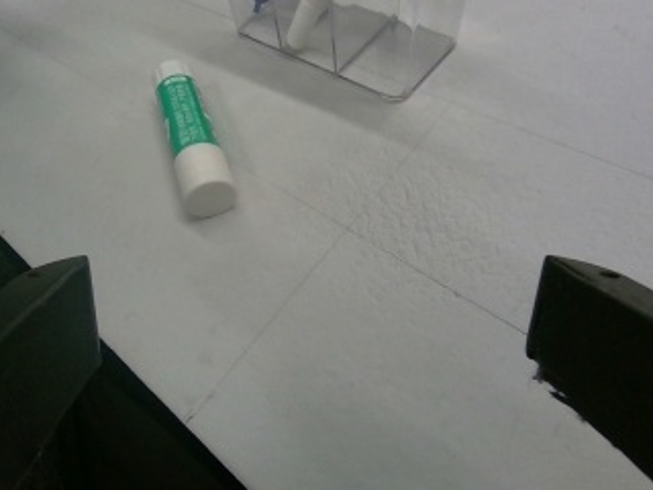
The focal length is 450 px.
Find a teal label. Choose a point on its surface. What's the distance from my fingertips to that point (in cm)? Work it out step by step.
Where the fingertips would meet: pixel (305, 270), depth ≈ 11.2 cm
Teal label: pixel (188, 123), depth ≈ 22.2 cm
Ahead = object depth − fingertip depth = 22.2 − 11.2 = 11.0 cm
Right of the fingertips ≈ -5.0 cm
Down from the fingertips ≈ -6.7 cm
Distance = √(ahead² + right² + down²) = √(11.0² + (-5.0)² + (-6.7)²) = 13.8 cm
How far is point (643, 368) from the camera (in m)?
0.068
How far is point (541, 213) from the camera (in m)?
0.192
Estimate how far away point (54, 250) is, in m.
0.232
